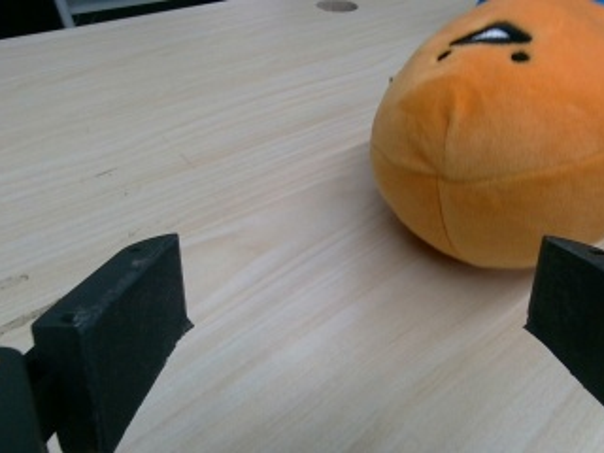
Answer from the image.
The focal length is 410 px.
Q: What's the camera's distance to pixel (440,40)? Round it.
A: About 6 in
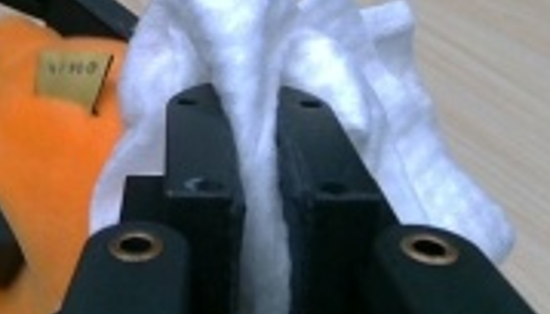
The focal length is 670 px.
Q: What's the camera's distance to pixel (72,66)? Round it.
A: About 6 in
